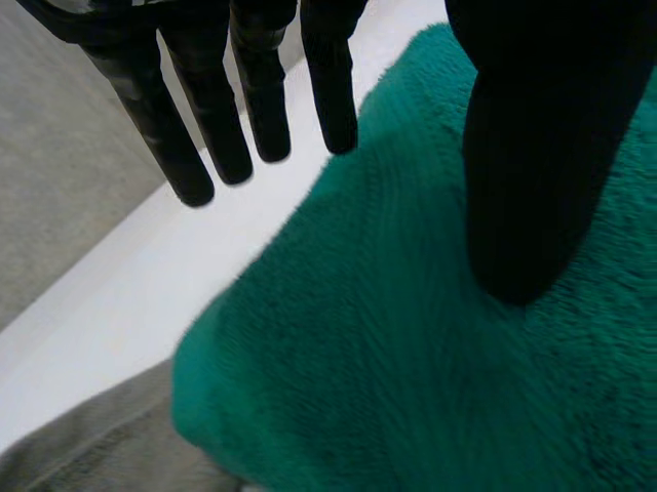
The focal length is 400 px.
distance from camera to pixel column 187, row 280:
11 in
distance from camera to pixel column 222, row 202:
14 in
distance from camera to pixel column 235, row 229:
12 in
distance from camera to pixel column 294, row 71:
25 in
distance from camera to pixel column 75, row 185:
20 in
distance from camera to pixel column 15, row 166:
18 in
